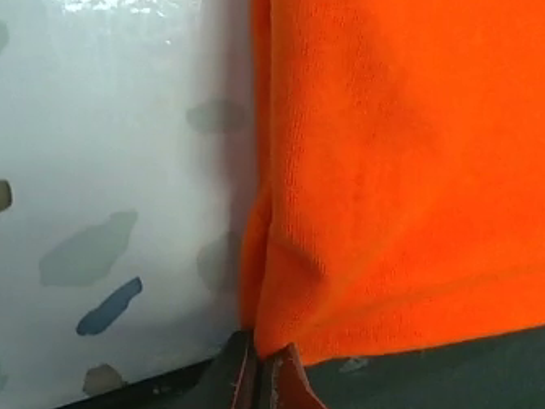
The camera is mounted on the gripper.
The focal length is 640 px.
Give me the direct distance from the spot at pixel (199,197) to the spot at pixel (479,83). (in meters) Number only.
0.063
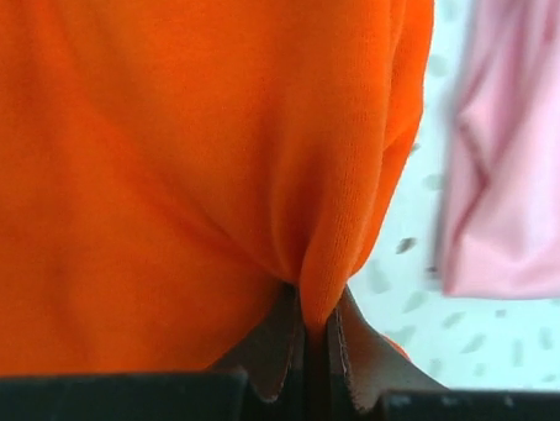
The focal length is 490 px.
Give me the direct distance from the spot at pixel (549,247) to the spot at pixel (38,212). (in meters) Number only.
0.233
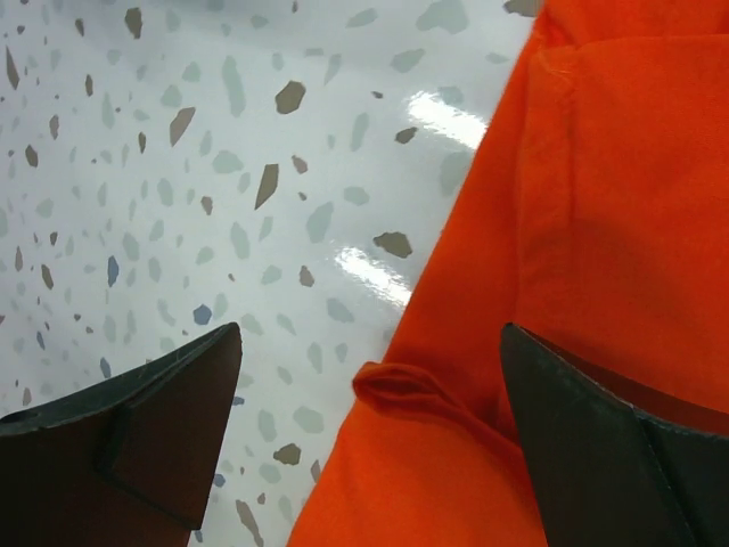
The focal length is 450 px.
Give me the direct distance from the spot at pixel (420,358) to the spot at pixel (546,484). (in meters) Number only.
0.089
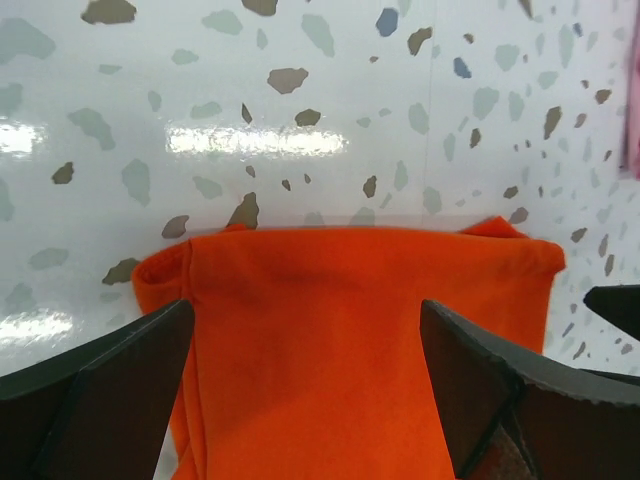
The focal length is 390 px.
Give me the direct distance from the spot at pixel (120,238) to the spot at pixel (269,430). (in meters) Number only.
0.120
